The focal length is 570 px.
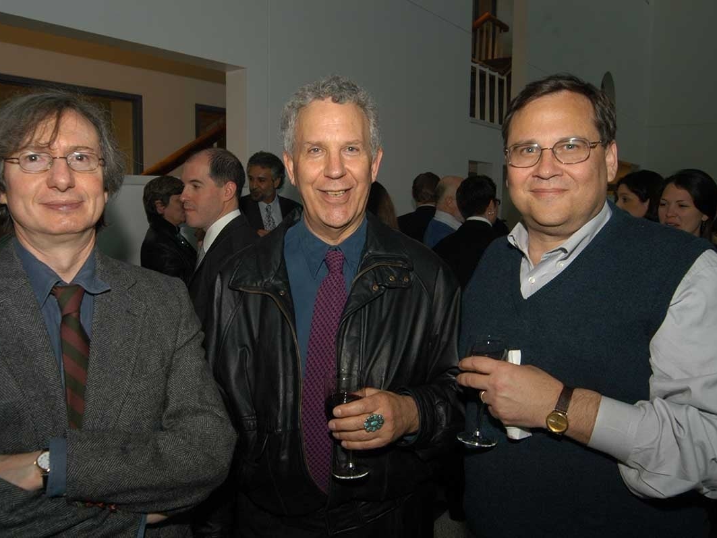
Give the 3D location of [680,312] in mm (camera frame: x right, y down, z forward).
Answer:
(808, 110, 1447)

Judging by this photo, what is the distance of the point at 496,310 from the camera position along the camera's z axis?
5.89ft

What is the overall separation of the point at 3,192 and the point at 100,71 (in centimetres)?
733

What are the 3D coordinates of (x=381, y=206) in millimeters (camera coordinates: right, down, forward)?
(181, -500, 4512)

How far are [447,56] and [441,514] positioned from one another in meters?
7.48

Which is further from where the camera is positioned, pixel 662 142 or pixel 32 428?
pixel 662 142

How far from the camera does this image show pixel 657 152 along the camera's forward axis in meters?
16.4

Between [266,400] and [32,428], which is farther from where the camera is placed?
[266,400]

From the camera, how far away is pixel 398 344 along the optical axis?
71.8 inches

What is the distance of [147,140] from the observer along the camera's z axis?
857 cm

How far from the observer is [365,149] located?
6.20 ft

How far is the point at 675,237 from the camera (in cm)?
154

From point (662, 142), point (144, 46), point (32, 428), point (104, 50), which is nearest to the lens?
point (32, 428)

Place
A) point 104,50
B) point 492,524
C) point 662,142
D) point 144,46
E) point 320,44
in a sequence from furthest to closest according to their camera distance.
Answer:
point 662,142, point 104,50, point 320,44, point 144,46, point 492,524

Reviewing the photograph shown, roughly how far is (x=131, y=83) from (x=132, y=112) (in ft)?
1.37

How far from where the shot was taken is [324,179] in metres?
1.83

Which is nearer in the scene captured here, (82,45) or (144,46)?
(144,46)

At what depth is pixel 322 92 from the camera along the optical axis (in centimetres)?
184

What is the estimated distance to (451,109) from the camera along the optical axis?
9497 mm

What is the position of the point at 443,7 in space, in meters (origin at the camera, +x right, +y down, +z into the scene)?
(1.34, -4.13, 8.99)

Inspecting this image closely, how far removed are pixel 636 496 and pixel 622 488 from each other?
4 cm

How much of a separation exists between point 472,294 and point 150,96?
804cm

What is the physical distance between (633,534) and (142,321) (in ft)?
4.81
